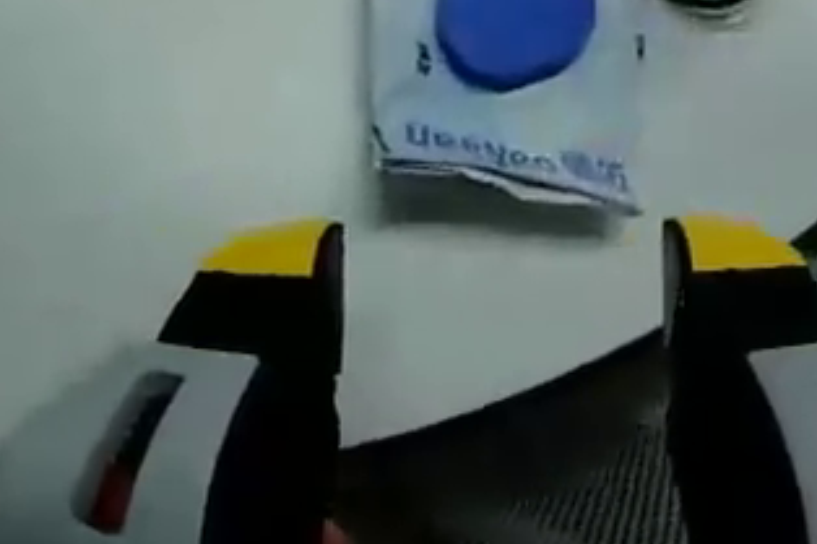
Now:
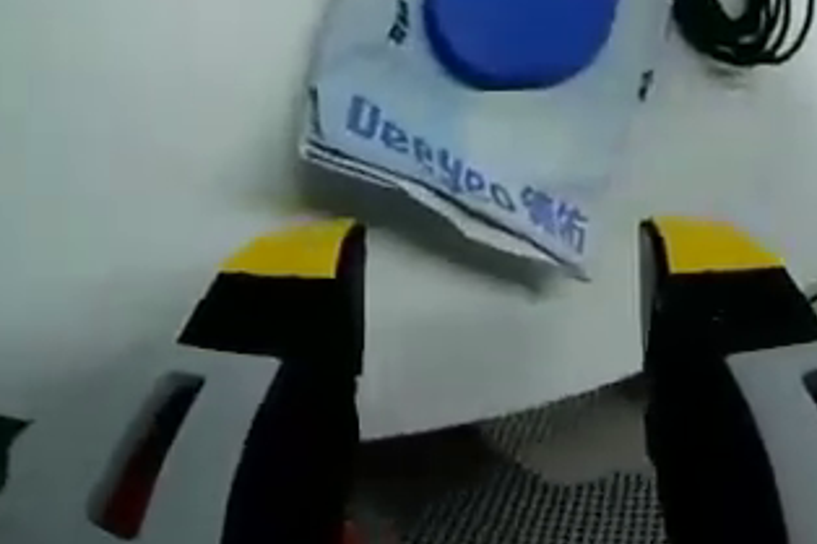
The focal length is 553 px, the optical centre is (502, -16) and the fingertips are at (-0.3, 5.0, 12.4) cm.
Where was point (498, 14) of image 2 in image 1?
[498, 29]
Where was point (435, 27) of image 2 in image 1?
[452, 54]
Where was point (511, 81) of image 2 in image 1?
[526, 77]
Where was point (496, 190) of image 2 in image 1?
[538, 160]
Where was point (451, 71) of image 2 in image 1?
[475, 83]
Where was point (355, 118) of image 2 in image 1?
[411, 135]
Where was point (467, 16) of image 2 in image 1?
[473, 39]
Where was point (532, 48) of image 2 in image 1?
[534, 46]
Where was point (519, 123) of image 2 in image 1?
[541, 107]
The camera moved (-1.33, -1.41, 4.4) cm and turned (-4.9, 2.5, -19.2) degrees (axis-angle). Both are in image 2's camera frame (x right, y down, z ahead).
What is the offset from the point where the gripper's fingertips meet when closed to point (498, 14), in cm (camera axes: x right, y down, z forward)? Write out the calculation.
Same point in image 1: (498, 29)
Lens distortion: small
Without the rotation = (498, 29) rotated by (4.9, -2.5, 19.2) degrees = (468, -25)
Parallax in y = -25 - 14 = -39 px
Pixels from centre = -25 - (-16) = -9 px
Depth = (focal length · move down - pixels from centre · move ahead) / parallax = (553 · (-1.41) - (-9) · 4.4) / (-39) = (-779.73 - (-39.6)) / (-39) = -740.13 / (-39) = 19.0 cm
Right of the camera = (x - centre x) · depth / focal length = (498 - 502) · 19.0 / 553 = -0.1 cm
Down from the camera = (y - centre y) · depth / focal length = (14 - (-16)) · 19.0 / 553 = 1.0 cm
From the fingertips = (right, down, depth) - fingertips = (-0.1, 1.0, 19.0) - (-0.3, 5.0, 12.4) = (0.2, -4.0, 6.6) cm
Would closing now pinch that exact spot? no
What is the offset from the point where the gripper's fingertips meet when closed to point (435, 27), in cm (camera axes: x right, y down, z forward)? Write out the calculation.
Same point in image 1: (452, 54)
Lens distortion: small
Without the rotation = (452, 54) rotated by (4.9, -2.5, 19.2) degrees = (416, -17)
Parallax in y = -17 - 27 = -44 px
Pixels from centre = -17 - (-16) = -1 px
Depth = (focal length · move down - pixels from centre · move ahead) / parallax = (553 · (-1.41) - (-1) · 4.4) / (-44) = (-779.73 - (-4.4)) / (-44) = -775.33 / (-44) = 17.6 cm
Right of the camera = (x - centre x) · depth / focal length = (435 - 502) · 17.6 / 553 = -2.1 cm
Down from the camera = (y - centre y) · depth / focal length = (27 - (-16)) · 17.6 / 553 = 1.4 cm
From the fingertips = (right, down, depth) - fingertips = (-2.1, 1.4, 17.6) - (-0.3, 5.0, 12.4) = (-1.8, -3.6, 5.2) cm
Would closing now pinch that exact spot? no
